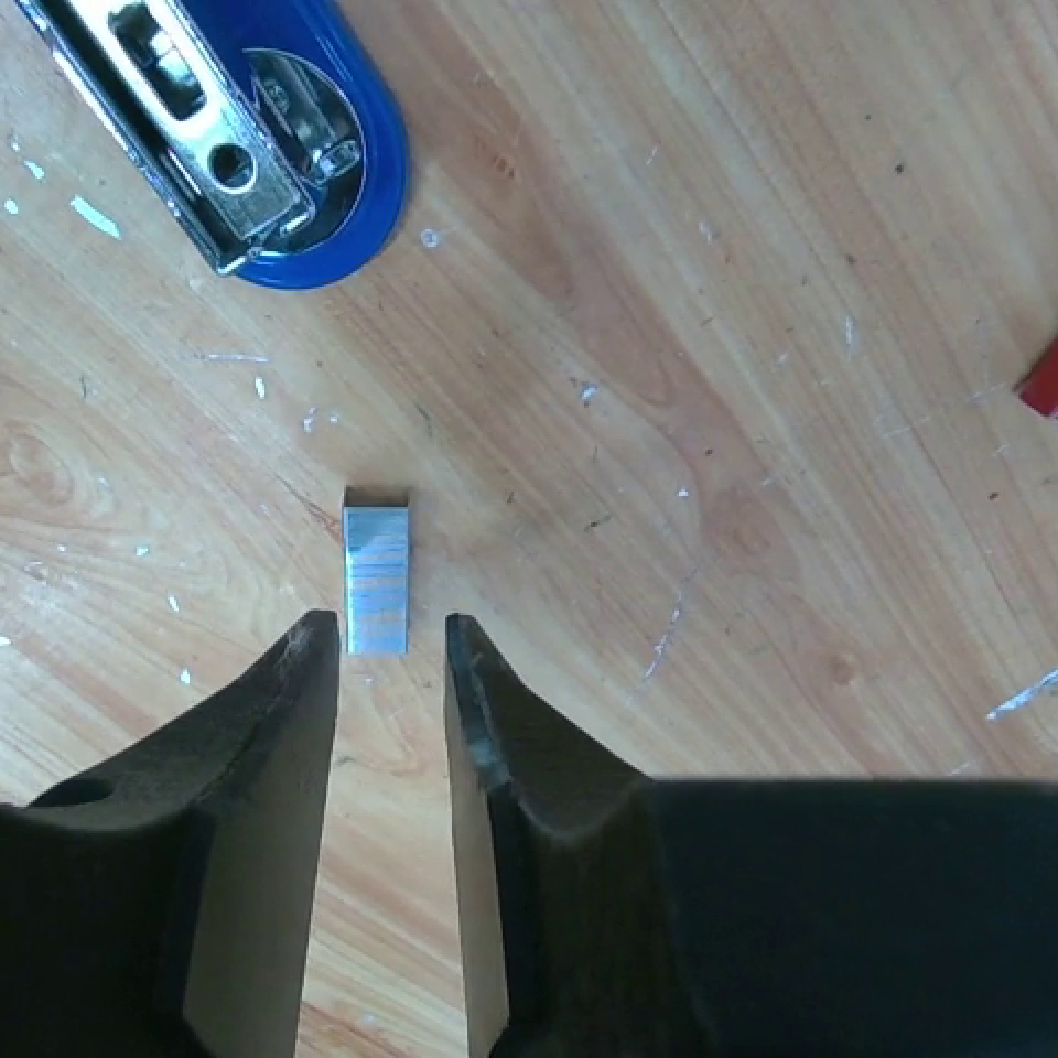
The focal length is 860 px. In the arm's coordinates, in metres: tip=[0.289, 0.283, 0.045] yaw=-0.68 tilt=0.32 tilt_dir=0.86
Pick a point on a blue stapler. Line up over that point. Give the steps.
Blue stapler: pixel (252, 111)
Spot straight below the gripper: (392, 555)
Gap right in the picture ≈ -0.014 m
Gap up in the picture ≈ 0.084 m
Picture right, in the arm's axes = (cos(yaw), sin(yaw)) = (cos(-0.68), sin(-0.68)) = (0.778, -0.629)
Picture up, in the arm's axes = (-sin(yaw), cos(yaw)) = (0.629, 0.778)
Move = gap right * picture right + gap up * picture up = -0.014 * (0.778, -0.629) + 0.084 * (0.629, 0.778) = (0.042, 0.074) m
New position = tip + move = (0.289, 0.283) + (0.042, 0.074) = (0.331, 0.357) m
Distance to move = sqrt(0.042^2 + 0.074^2) = 0.085 m
Lined up before the move (within 0.02 m)? 0.085 >= 0.02, so no
